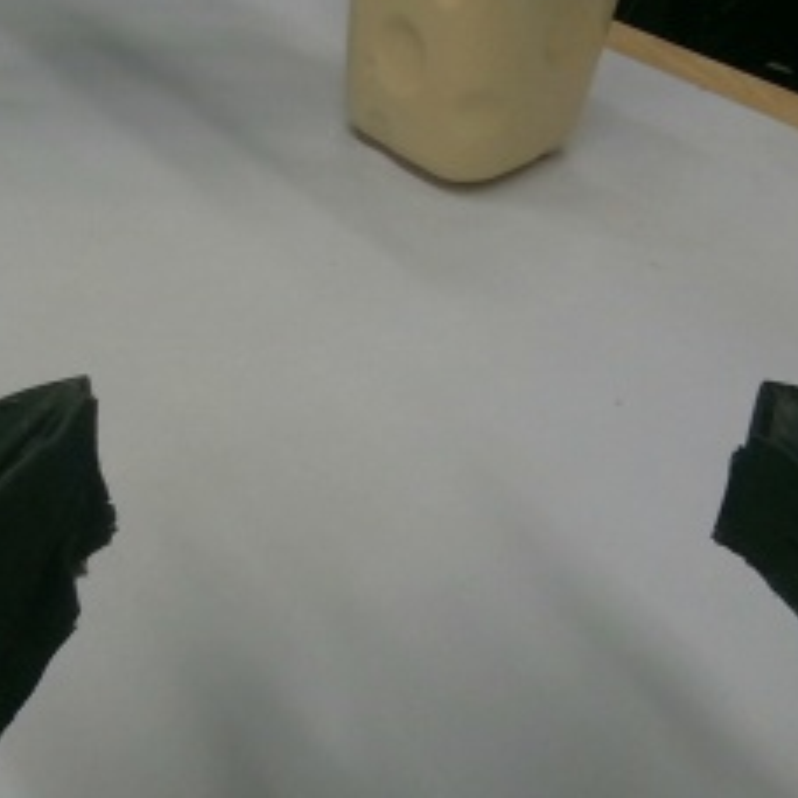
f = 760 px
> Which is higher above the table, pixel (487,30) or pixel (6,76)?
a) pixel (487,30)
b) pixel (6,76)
a)
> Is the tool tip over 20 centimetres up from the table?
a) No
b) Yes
a)
